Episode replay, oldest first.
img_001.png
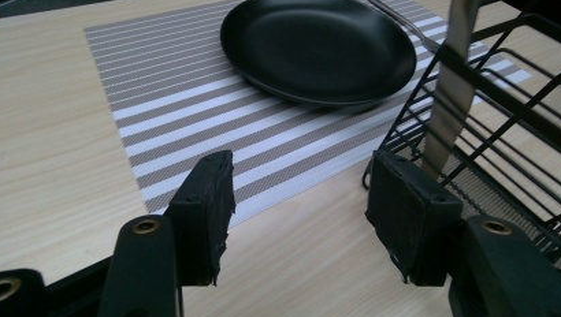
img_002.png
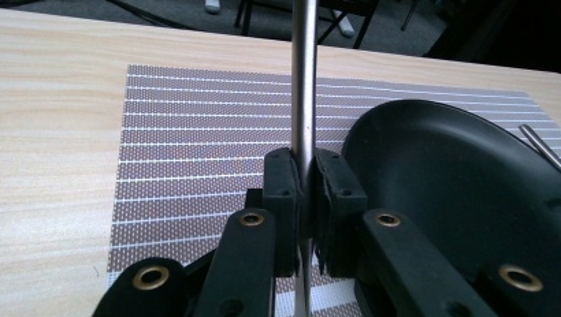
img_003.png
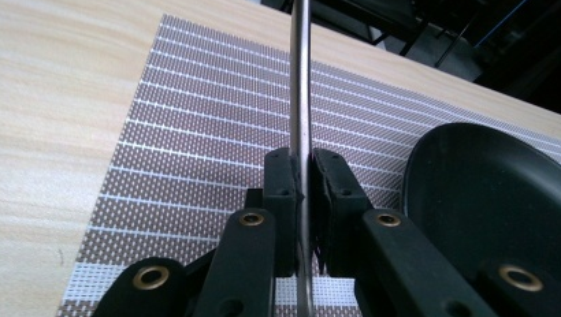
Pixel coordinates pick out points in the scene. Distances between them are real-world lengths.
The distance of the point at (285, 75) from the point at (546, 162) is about 187 millimeters.
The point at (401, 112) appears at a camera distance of 223 millimeters.
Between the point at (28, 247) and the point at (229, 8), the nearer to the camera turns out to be the point at (28, 247).
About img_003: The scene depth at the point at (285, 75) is 194 millimeters.
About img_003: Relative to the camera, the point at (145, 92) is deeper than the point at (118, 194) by 32 millimeters.
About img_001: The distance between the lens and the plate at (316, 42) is 344 millimeters.
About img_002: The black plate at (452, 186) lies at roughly 219 millimeters from the camera.
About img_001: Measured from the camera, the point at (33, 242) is 193 millimeters away.
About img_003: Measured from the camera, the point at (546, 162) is 203 millimeters away.
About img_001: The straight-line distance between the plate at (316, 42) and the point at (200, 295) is 287 millimeters.
